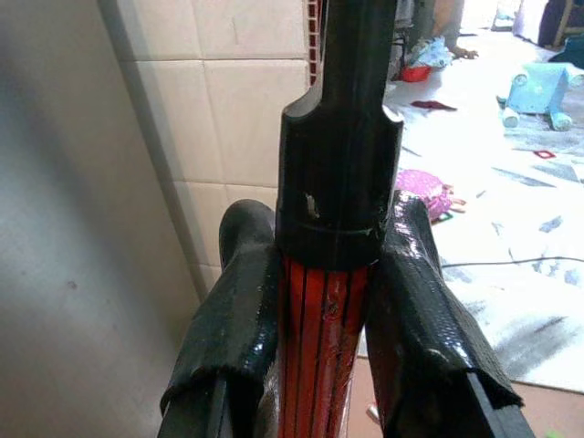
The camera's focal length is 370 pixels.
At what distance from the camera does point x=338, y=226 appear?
2.7 inches
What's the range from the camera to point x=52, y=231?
17.9 inches
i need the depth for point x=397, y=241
3.1 inches
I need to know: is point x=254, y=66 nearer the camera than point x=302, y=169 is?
No
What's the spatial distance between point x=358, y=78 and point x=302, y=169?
0.7 inches
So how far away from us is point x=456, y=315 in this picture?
2.4 inches
